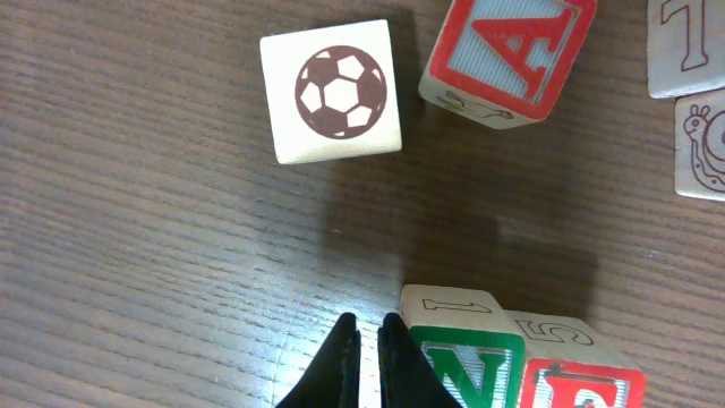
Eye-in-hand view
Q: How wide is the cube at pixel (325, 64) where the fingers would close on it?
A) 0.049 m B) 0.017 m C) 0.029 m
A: C
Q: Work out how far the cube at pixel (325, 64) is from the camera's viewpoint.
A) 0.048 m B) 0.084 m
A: B
